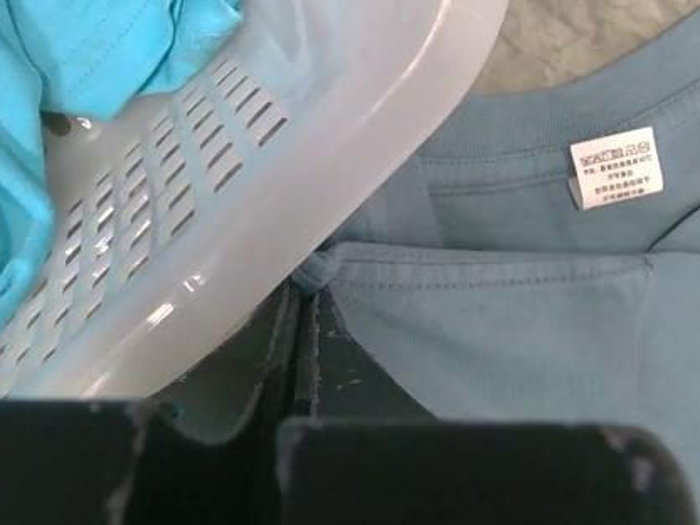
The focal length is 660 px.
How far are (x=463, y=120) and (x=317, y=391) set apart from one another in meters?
0.13

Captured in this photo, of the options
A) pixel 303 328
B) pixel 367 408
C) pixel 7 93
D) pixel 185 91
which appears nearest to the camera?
pixel 367 408

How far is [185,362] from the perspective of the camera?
0.10 metres

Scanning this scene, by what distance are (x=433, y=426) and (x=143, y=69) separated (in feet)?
0.50

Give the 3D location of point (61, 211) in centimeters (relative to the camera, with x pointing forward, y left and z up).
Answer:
(17.2, 7.7, 1.4)

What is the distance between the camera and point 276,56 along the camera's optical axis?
145mm

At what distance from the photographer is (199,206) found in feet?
0.38

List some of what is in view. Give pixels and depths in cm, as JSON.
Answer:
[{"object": "small white label", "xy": [616, 165], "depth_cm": 20.6}]

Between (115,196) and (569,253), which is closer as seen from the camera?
(115,196)

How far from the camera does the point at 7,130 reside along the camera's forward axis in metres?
0.15

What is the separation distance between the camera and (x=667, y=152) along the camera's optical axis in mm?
208

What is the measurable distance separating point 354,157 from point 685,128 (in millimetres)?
155

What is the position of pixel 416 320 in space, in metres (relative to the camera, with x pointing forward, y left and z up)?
(0.208, -0.020, -0.018)

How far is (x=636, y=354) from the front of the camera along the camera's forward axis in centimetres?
22.4

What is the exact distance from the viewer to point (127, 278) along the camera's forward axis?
122 mm

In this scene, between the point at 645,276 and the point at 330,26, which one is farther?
the point at 645,276

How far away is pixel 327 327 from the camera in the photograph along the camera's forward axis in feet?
0.37

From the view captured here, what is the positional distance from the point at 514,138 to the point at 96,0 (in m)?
0.12
